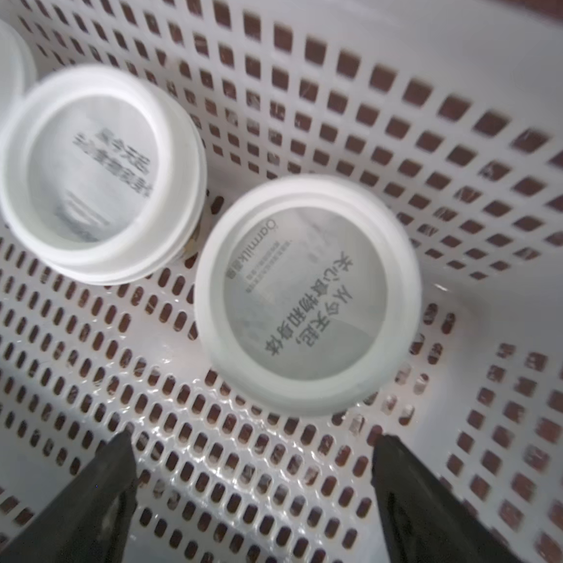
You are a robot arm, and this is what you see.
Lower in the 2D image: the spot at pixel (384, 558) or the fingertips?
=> the spot at pixel (384, 558)
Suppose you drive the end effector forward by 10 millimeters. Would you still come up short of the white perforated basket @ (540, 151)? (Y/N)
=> Y
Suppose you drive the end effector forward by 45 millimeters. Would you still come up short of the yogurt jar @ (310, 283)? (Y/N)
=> N
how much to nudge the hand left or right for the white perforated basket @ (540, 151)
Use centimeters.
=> right by 7.8 centimeters
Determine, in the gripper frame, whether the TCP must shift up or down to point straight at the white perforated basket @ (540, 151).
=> up
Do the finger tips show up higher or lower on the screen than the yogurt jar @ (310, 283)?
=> lower
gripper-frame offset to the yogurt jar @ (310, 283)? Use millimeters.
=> right by 17 millimeters / up by 38 millimeters / forward by 25 millimeters
